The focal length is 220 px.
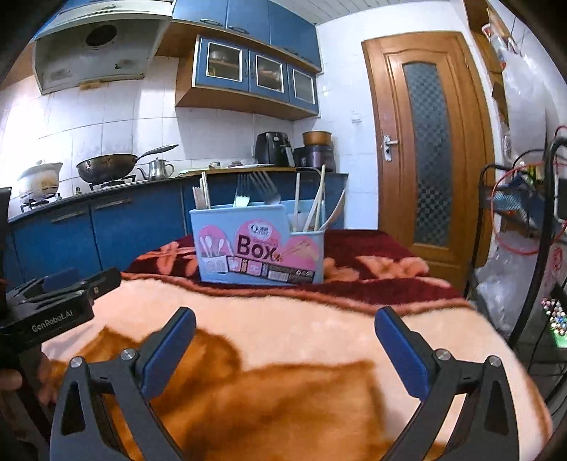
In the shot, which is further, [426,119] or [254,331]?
[426,119]

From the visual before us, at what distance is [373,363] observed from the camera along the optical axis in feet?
0.47

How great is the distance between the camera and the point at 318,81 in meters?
1.48

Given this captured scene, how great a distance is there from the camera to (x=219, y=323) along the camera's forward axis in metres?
0.21

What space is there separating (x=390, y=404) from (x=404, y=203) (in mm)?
1422

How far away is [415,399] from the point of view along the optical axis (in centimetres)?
10.0

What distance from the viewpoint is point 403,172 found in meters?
1.21

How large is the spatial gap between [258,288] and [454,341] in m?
0.24

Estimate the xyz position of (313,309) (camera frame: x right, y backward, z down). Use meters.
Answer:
(0.032, -0.227, 0.069)

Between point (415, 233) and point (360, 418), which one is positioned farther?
point (415, 233)

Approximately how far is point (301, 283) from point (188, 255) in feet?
0.85

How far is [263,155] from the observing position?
53.12 inches

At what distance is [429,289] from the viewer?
0.23 metres

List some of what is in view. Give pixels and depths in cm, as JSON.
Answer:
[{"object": "forks", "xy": [245, 195], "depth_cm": 32.9}]

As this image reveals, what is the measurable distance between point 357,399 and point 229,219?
0.25 metres

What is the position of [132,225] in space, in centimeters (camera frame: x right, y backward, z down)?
(-55.9, -65.5, -7.6)

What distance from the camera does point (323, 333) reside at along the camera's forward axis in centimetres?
18.8

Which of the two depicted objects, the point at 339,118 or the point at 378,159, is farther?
the point at 339,118
